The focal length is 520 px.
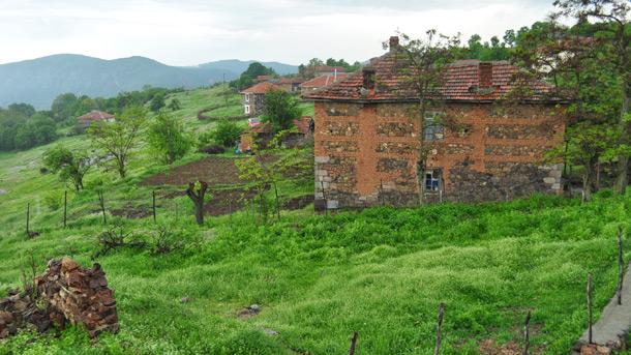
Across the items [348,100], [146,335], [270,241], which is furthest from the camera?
[348,100]

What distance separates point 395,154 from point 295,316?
471 inches

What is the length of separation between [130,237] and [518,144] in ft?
53.9

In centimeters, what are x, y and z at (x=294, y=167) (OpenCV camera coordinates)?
(-135, -66, 3316)

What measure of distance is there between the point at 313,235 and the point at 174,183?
806 inches

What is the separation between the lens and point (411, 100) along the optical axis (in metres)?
22.4

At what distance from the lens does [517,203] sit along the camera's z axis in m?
20.6

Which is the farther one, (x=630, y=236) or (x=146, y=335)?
(x=630, y=236)

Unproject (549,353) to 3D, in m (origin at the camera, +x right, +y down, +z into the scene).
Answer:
(4.35, 3.27, 9.66)

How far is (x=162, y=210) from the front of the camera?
28.7m

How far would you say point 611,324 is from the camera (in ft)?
33.2

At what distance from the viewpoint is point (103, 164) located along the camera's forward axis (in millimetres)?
45812

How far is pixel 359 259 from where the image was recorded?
56.2 feet

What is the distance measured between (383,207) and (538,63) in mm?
8162

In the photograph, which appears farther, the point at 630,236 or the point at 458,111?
the point at 458,111

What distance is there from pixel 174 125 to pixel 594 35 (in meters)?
37.8

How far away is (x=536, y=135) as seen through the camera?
21.8 meters

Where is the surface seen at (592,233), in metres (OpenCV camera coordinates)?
(8.50, 1.71, 15.96)

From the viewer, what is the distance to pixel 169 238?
64.7 ft

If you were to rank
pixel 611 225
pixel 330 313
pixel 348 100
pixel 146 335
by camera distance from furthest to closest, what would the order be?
1. pixel 348 100
2. pixel 611 225
3. pixel 330 313
4. pixel 146 335

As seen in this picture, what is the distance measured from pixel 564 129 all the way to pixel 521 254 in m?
8.85

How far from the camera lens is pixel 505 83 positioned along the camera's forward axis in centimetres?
2234

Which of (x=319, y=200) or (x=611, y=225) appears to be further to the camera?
(x=319, y=200)
